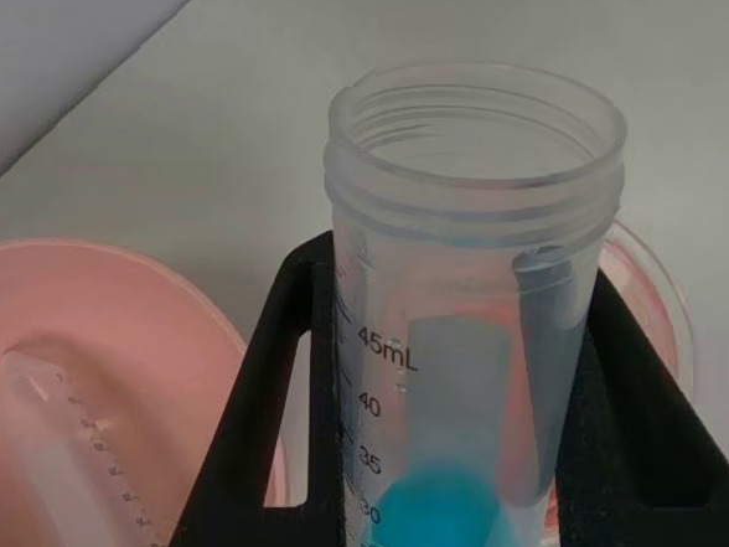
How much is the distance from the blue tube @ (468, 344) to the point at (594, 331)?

22mm

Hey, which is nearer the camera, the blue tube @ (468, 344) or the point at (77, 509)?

the blue tube @ (468, 344)

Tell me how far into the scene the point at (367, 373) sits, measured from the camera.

99mm

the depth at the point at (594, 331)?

104mm

